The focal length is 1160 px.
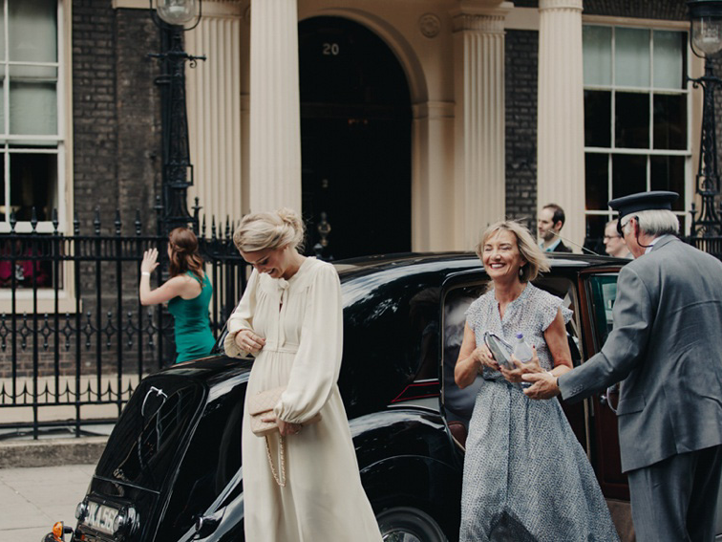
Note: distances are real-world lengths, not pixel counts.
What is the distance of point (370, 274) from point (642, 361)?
1.34 m

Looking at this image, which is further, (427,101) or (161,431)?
(427,101)

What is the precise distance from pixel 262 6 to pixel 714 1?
455 centimetres

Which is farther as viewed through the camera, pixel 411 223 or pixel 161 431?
pixel 411 223

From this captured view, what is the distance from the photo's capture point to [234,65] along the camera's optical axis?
508 inches

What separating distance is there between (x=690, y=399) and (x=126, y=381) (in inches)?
341

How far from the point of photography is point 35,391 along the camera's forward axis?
8836 millimetres

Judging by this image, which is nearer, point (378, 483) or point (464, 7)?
point (378, 483)

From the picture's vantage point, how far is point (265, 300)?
4465 mm

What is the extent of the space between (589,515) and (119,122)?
935 cm

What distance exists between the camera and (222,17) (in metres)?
12.8

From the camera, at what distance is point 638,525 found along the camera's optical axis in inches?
170

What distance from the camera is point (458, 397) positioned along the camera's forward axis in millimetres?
5223

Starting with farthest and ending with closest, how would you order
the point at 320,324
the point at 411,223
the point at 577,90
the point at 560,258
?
1. the point at 411,223
2. the point at 577,90
3. the point at 560,258
4. the point at 320,324

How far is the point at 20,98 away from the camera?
1285 cm

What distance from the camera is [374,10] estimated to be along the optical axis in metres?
14.2

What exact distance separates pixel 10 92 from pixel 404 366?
912 cm

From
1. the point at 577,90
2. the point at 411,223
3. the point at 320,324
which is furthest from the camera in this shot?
the point at 411,223

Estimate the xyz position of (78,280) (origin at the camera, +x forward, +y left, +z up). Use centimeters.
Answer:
(914, 223, -8)

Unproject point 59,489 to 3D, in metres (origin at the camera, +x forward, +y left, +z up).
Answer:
(8.08, 2.10, -1.53)

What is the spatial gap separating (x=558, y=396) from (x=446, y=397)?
500 mm

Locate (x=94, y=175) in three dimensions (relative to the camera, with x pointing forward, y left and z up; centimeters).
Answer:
(1290, 297, 106)

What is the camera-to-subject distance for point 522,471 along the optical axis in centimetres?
468
